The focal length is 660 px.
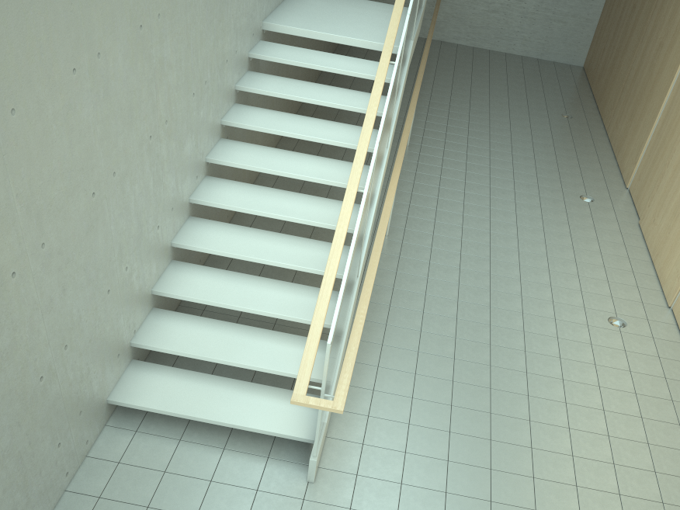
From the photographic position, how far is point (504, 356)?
5929 mm

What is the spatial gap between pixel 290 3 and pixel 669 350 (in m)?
5.63

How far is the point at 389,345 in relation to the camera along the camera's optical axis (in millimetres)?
5875

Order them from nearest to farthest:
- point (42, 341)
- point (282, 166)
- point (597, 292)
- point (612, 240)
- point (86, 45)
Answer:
point (42, 341)
point (86, 45)
point (282, 166)
point (597, 292)
point (612, 240)

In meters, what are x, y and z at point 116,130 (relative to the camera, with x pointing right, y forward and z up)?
(-1.36, 4.45, 0.71)

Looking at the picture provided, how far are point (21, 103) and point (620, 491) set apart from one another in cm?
442

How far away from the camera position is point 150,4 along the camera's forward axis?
15.8ft

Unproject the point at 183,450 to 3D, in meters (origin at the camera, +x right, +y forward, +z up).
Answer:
(-1.11, 4.47, -1.33)

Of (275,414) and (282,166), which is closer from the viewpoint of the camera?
(275,414)

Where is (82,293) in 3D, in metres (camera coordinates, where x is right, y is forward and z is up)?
(-1.56, 4.13, -0.23)

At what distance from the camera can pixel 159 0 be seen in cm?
498

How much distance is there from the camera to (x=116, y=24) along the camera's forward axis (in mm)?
4361

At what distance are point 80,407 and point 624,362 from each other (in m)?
4.70

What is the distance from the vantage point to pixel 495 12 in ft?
48.3

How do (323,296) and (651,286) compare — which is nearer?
(323,296)

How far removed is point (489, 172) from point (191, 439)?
6.29m

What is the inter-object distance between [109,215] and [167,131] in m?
1.12

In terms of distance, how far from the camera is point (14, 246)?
3374mm

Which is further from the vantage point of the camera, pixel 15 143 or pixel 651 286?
pixel 651 286

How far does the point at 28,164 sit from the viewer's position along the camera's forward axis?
3474 millimetres

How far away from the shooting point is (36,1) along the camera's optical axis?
3501 mm

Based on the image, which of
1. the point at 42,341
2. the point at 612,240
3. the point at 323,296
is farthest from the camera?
the point at 612,240

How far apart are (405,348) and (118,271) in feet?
8.20
